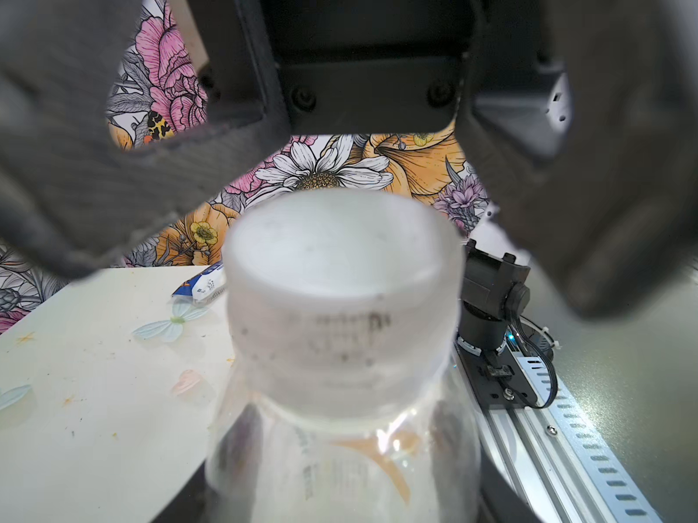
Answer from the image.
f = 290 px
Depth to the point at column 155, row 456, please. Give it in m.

approximately 0.333 meters

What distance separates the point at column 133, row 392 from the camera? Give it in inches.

approximately 15.7 inches

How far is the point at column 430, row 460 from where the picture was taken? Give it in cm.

approximately 7.6 centimeters

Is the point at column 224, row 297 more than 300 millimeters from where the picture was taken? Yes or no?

yes

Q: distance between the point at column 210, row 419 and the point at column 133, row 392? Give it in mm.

approximately 126 millimeters

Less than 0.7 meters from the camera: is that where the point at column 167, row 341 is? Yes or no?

yes

